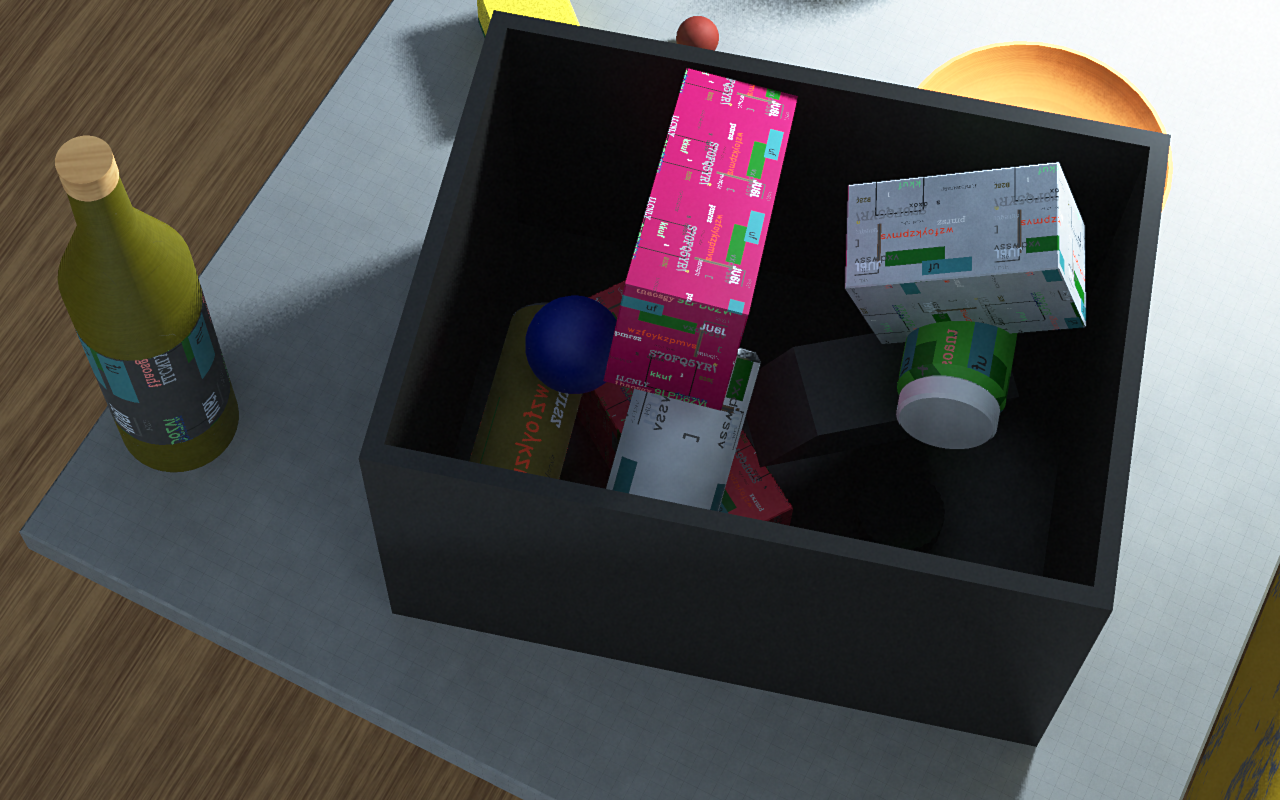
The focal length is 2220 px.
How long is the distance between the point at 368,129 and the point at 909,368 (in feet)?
1.532

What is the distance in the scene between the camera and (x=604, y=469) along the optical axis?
141.1 centimetres

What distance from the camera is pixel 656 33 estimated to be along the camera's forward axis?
1571 millimetres

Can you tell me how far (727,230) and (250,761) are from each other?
1002 mm

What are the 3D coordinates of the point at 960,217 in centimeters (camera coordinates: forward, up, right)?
(121.6, 10.0, 17.6)

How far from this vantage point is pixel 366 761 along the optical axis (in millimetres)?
2020

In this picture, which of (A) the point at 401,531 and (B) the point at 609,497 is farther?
(A) the point at 401,531

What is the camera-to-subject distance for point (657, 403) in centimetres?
125.5

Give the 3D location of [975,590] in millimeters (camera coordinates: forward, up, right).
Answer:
(1154, -99, 174)

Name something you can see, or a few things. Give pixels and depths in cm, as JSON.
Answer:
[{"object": "ball", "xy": [698, 33], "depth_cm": 153.7}, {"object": "box", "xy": [967, 251], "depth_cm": 120.7}]

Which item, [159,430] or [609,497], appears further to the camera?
[159,430]

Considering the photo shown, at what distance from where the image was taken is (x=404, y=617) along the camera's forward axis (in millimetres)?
1366

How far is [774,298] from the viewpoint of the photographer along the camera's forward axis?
4.825 feet

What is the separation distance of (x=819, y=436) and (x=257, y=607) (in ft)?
1.207

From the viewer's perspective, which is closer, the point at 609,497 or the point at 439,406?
the point at 609,497

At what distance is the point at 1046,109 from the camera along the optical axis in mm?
1538

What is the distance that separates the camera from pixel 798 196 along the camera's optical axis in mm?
1393

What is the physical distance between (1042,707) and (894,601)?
0.485 feet
